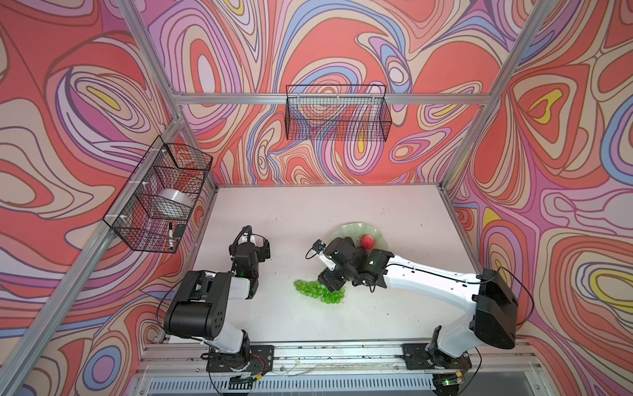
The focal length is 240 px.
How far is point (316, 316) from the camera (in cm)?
84.1
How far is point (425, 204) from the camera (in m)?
1.173
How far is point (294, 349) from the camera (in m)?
0.780
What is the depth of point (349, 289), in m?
0.893
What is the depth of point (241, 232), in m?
0.703
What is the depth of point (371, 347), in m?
0.784
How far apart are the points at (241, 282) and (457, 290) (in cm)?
51.2
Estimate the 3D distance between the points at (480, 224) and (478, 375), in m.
0.565
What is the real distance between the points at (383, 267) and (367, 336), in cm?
38.4
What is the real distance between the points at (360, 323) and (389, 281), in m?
0.362
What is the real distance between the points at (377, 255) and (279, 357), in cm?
48.0
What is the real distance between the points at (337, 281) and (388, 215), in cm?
52.9
